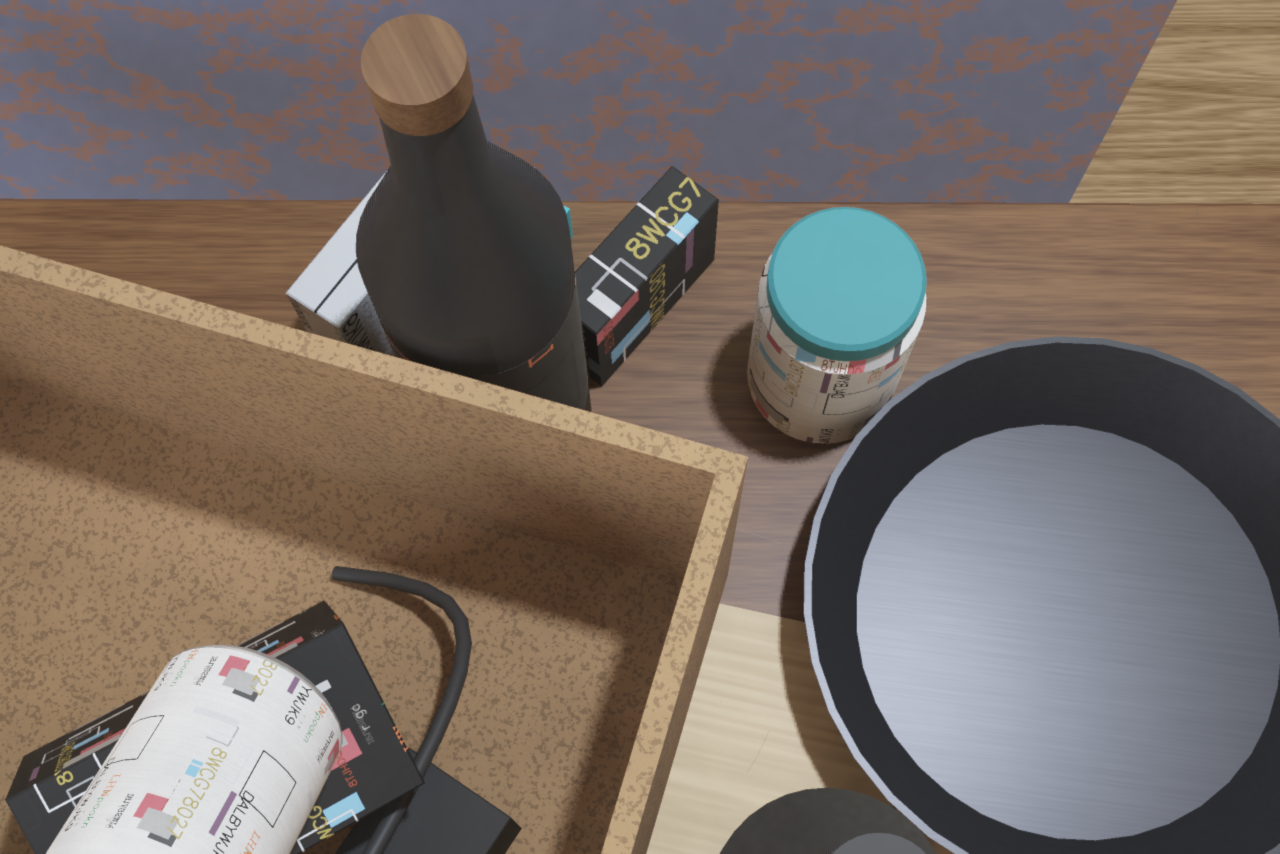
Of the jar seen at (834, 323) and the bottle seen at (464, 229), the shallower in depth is the bottle.
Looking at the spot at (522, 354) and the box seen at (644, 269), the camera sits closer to the spot at (522, 354).
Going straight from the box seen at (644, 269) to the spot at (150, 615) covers 0.27 m.
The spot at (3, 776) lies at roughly 0.67 m from the camera.
